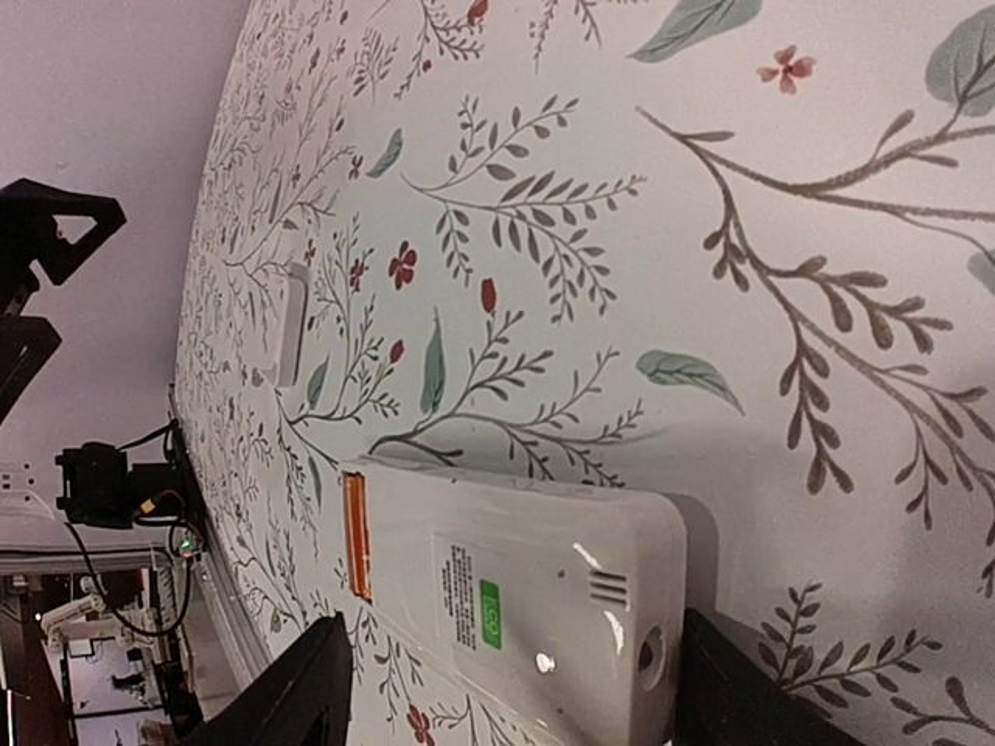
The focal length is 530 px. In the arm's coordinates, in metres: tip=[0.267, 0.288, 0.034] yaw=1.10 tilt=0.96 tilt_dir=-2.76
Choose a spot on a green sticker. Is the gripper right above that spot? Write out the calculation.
Green sticker: at (488, 591)
Spot straight below the gripper: (521, 639)
Error right in the image ~ -0.011 m
Error up in the image ~ 0.008 m
Image right, in the arm's axes = (cos(yaw), sin(yaw)) = (cos(1.10), sin(1.10)) = (0.454, 0.891)
Image up, in the arm's axes = (-sin(yaw), cos(yaw)) = (-0.891, 0.454)
Move = error right * image right + error up * image up = -0.011 * (0.454, 0.891) + 0.008 * (-0.891, 0.454) = (-0.012, -0.006) m
New position = tip + move = (0.267, 0.288) + (-0.012, -0.006) = (0.255, 0.282) m
Distance to move = sqrt((-0.012)**2 + (-0.006)**2) = 0.013 m
Lined up (within 0.02 m)? 0.013 < 0.02, so yes
